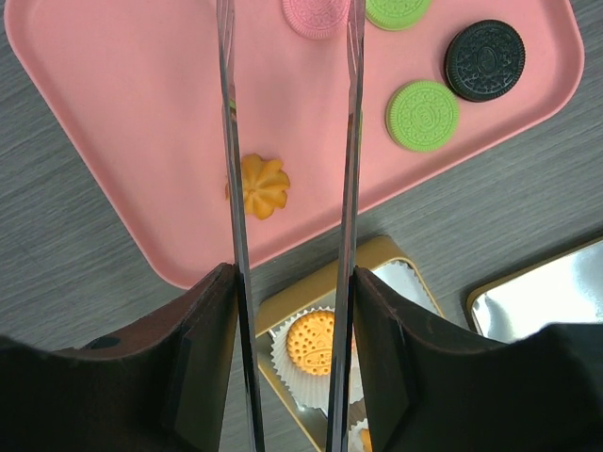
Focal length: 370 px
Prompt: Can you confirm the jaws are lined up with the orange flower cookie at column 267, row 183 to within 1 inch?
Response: nope

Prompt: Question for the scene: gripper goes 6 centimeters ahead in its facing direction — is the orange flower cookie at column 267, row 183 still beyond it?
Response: yep

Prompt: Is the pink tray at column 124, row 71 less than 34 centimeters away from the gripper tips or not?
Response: yep

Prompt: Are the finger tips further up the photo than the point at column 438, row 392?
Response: yep

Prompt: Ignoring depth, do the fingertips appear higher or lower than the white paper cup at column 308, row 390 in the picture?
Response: higher

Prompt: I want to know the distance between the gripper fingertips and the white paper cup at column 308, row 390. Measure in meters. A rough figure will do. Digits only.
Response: 0.15

